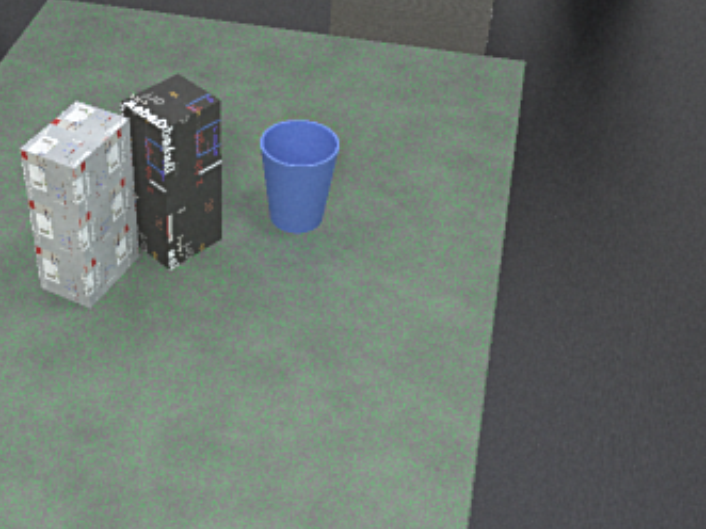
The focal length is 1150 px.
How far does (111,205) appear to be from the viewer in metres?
1.155

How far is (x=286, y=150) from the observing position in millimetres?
1300

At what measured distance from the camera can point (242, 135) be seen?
143.3 cm

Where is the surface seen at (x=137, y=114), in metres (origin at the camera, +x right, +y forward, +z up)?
(-0.216, 1.133, 0.151)

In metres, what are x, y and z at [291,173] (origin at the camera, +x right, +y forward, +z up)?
(-0.067, 1.229, 0.098)

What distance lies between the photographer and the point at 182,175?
1173 millimetres

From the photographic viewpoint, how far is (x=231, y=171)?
4.516 feet

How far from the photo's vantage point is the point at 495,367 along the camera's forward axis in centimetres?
241.1

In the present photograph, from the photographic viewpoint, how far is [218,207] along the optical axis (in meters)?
1.248

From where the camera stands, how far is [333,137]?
1267 millimetres

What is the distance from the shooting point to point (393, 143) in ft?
4.723
